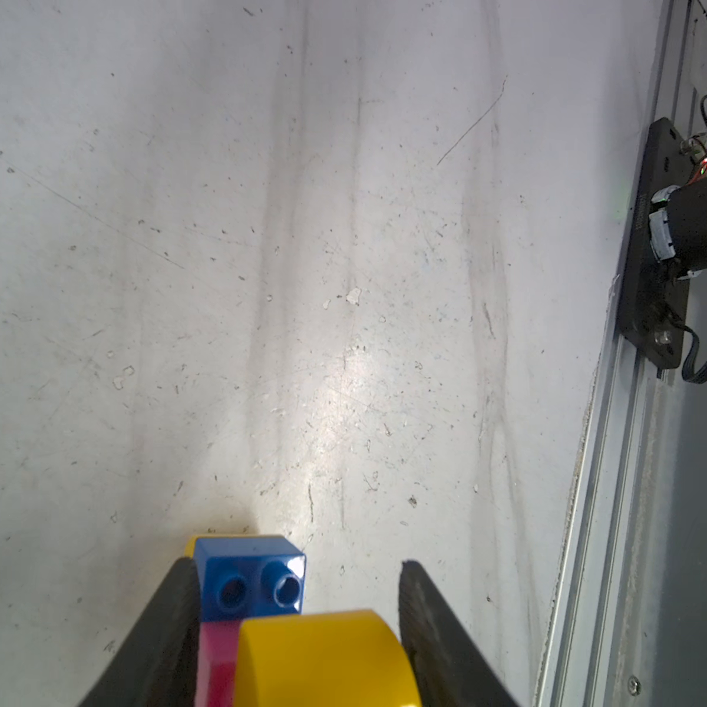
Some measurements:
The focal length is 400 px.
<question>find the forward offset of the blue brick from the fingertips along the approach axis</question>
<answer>1.5 centimeters</answer>
